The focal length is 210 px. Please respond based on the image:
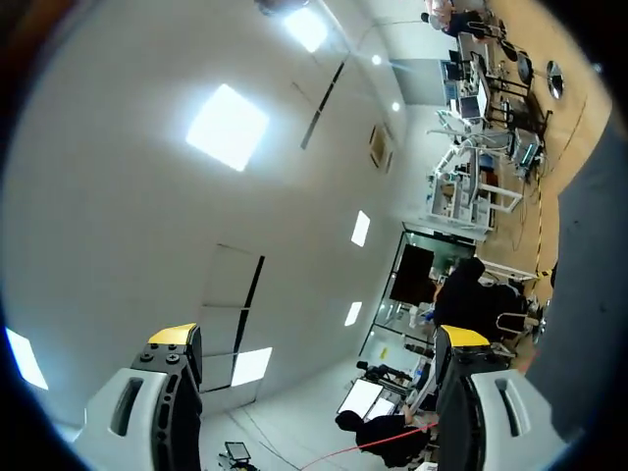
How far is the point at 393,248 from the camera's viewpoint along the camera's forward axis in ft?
19.351

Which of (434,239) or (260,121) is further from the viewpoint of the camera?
(434,239)

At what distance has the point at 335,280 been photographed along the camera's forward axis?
11.552ft

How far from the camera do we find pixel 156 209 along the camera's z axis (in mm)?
1119

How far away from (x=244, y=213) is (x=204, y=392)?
7.130 feet

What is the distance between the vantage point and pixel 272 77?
5.086 feet

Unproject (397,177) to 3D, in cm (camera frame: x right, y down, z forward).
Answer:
(198.5, -158.8, 479.9)

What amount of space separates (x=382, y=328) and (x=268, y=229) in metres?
4.895

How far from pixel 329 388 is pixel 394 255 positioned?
13.754 ft

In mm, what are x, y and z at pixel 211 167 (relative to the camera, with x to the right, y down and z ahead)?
(-853, -575, 1408)

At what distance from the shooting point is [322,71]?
2031 millimetres

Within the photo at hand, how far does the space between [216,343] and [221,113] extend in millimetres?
2164

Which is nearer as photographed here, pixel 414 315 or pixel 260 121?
pixel 260 121

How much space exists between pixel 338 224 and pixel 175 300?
246.1cm

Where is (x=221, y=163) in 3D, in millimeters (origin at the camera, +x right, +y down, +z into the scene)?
(-798, -624, 1470)

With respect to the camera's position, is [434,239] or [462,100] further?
[434,239]

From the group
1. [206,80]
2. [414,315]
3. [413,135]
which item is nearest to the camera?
[206,80]

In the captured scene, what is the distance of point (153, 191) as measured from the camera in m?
1.069

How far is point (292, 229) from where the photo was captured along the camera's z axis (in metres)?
2.379

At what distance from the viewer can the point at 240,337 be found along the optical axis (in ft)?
6.734

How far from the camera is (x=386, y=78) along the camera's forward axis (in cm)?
343.7

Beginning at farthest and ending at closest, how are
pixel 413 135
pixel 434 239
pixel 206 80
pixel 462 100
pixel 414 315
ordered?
pixel 434 239 → pixel 413 135 → pixel 414 315 → pixel 462 100 → pixel 206 80

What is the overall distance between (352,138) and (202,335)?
3287 millimetres
